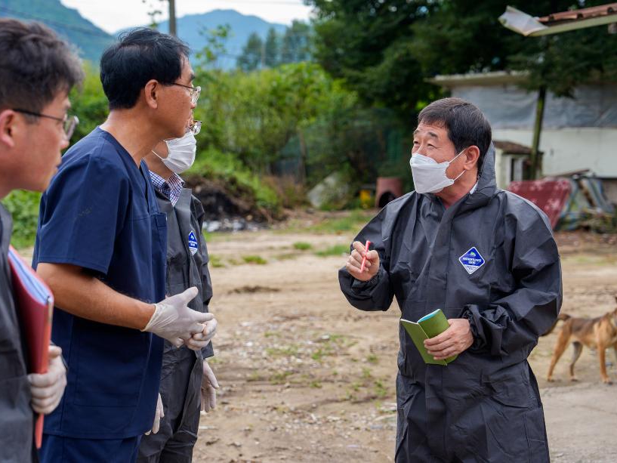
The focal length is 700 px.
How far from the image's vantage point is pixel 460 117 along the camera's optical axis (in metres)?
3.02

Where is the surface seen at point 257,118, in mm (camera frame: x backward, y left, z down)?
(-23034, 1663, -3720)

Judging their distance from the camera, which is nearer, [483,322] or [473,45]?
[483,322]

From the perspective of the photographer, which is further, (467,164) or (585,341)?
(585,341)

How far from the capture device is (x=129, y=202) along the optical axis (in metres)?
2.26

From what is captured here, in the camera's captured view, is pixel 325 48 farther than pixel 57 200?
Yes

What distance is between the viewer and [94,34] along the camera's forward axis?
3136 centimetres

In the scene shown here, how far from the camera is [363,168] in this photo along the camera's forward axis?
2271 cm

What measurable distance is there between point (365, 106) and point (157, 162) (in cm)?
1972

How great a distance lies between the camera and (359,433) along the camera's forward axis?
16.6ft

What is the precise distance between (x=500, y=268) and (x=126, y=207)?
153 cm

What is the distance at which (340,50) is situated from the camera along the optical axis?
853 inches

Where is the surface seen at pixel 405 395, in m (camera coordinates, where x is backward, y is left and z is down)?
(-2.98, -0.41, 0.69)

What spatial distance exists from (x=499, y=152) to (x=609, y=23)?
11053 mm

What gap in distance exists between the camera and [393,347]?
721 centimetres

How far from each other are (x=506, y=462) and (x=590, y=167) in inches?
634

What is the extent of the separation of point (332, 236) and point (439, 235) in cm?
1232

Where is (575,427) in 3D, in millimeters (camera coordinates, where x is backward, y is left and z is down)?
(-4937, -1864, 1369)

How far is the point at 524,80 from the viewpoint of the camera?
705 inches

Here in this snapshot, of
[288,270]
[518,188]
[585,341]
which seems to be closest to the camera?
[585,341]

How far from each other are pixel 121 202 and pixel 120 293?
289mm

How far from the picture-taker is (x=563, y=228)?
15537 mm

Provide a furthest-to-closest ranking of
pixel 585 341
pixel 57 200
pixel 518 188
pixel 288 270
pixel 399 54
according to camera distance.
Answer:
1. pixel 399 54
2. pixel 518 188
3. pixel 288 270
4. pixel 585 341
5. pixel 57 200
